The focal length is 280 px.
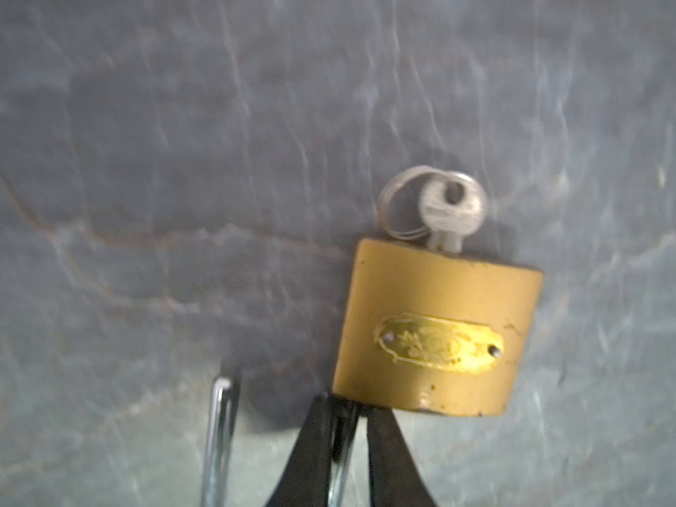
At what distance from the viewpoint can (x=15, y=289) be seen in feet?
0.265

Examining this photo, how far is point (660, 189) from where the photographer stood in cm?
9.6

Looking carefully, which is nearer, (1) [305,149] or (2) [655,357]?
(1) [305,149]

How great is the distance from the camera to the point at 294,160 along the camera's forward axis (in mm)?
82

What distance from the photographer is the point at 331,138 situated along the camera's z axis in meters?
0.082

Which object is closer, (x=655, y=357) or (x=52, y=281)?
(x=52, y=281)

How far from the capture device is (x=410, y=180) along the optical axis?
8.7cm

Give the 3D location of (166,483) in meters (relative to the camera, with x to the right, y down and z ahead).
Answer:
(-0.057, 0.071, 0.096)

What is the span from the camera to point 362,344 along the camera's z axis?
0.076 metres

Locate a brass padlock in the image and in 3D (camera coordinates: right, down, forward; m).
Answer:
(437,334), at (0.026, 0.019, 0.073)

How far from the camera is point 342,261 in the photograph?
0.089 metres

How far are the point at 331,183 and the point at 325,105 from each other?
20mm

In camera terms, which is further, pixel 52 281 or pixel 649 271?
pixel 649 271

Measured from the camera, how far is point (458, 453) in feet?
0.350

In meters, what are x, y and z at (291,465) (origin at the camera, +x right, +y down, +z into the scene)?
(-0.011, 0.046, 0.067)

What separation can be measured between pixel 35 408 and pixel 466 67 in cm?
16.0

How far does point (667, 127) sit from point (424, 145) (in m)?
0.085
